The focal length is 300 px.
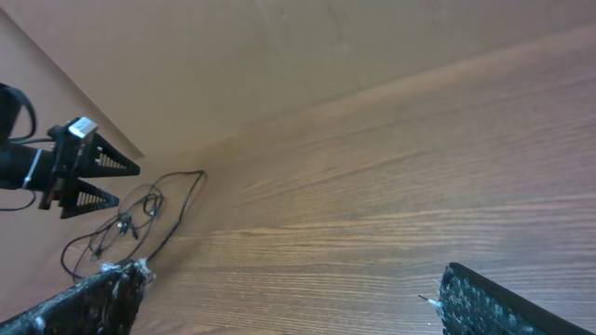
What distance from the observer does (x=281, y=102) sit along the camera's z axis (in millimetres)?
789

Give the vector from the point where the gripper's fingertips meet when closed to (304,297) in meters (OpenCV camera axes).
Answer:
(0.013, 0.134, 0.292)

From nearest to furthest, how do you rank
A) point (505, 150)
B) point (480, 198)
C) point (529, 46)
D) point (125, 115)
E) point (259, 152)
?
point (480, 198) < point (505, 150) < point (529, 46) < point (259, 152) < point (125, 115)

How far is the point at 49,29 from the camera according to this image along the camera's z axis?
80.4cm

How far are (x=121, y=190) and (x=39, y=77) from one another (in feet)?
1.322

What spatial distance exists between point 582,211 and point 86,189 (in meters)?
0.654

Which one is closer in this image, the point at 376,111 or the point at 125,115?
the point at 376,111

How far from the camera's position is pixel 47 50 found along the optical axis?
858mm

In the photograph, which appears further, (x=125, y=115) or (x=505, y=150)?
(x=125, y=115)

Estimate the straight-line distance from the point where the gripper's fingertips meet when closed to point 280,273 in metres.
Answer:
0.358

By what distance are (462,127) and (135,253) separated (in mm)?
681

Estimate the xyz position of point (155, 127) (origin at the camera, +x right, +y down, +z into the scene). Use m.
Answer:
(-0.454, -0.124, 0.975)

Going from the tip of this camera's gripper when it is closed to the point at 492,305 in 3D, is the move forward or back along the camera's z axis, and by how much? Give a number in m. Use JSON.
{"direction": "back", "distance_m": 0.023}

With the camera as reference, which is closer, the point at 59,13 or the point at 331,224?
the point at 331,224

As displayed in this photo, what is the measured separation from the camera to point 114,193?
3.180 ft

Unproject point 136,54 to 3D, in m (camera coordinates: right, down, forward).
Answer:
(-0.421, -0.297, 0.795)

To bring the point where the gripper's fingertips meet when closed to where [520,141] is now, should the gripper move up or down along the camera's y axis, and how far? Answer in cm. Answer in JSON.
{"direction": "up", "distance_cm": 6.8}

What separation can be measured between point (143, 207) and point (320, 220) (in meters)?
0.545

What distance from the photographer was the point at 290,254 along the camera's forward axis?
45.0cm

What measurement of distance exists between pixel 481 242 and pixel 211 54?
685 mm

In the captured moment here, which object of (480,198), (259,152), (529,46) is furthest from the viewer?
(259,152)

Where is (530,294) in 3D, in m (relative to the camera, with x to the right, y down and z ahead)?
(0.220, 0.120, 0.280)

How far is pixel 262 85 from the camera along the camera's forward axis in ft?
2.514

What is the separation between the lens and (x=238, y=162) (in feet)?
2.402

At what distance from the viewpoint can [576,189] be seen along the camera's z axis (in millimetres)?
328

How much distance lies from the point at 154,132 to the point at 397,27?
0.792 meters

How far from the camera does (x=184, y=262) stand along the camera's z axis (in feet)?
1.802
